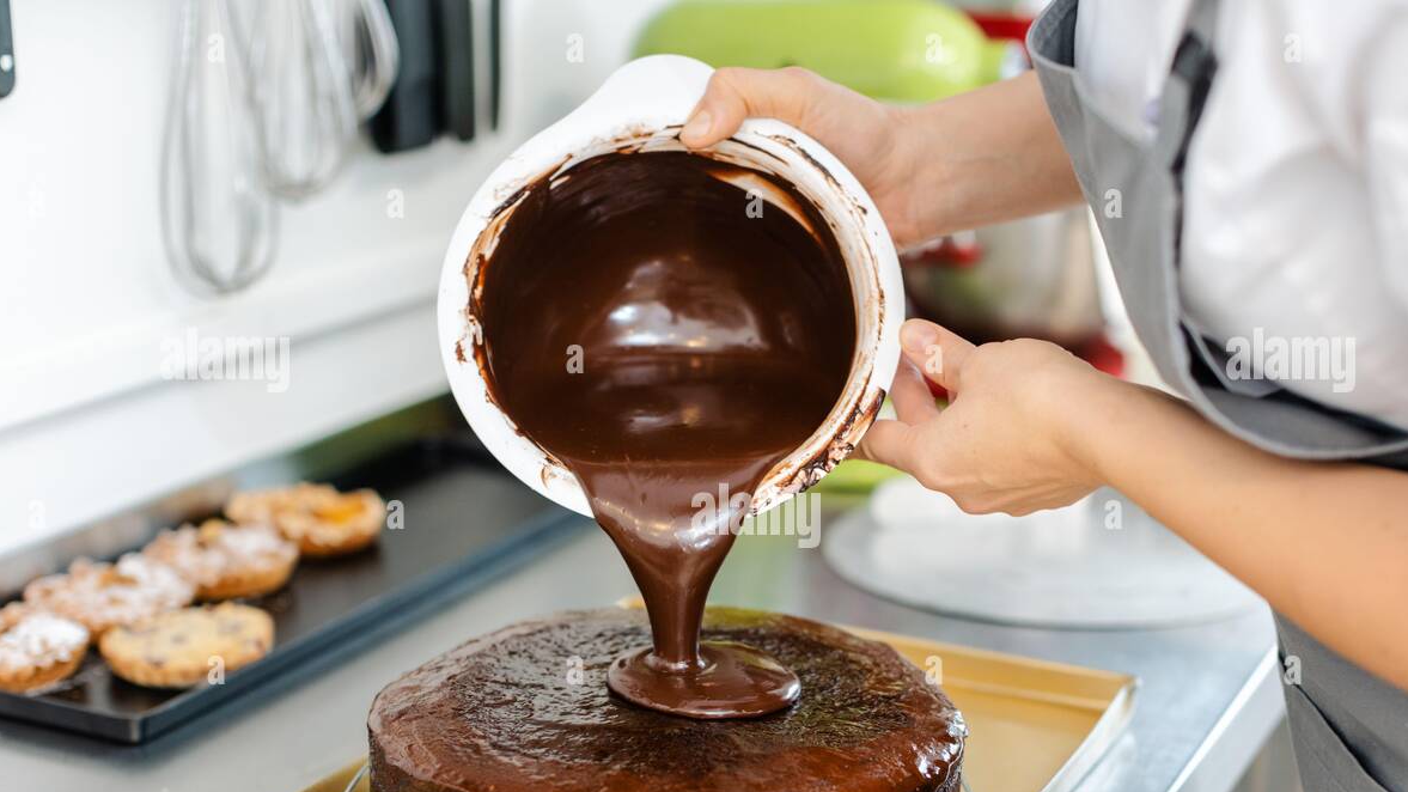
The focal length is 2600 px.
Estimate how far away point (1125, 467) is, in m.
1.080
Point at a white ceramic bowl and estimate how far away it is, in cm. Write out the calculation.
Position in the image: (656, 128)
Edge pixels: (453, 239), (901, 284)
Apparent size = sqrt((901 - 453)^2 + (284 - 239)^2) = 450 px
Actual size ≈ 20.2 cm
Depth = focal length * actual size / apparent size = 2600 * 20.2 / 450 = 116.7 cm
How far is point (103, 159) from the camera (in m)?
1.479
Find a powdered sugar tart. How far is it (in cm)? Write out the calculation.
Position in the image: (109, 591)
Edge pixels: (23, 597), (194, 586)
Apparent size = sqrt((194 - 23)^2 + (597 - 586)^2) = 171 px
Actual size ≈ 9.4 cm
Depth = focal length * actual size / apparent size = 2600 * 9.4 / 171 = 142.9 cm
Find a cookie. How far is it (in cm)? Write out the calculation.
Position in the image: (187, 644)
Edge pixels: (103, 658), (274, 628)
Apparent size = sqrt((274 - 103)^2 + (658 - 628)^2) = 174 px
Actual size ≈ 9.1 cm
Depth = focal length * actual size / apparent size = 2600 * 9.1 / 174 = 136.0 cm
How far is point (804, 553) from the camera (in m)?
1.627
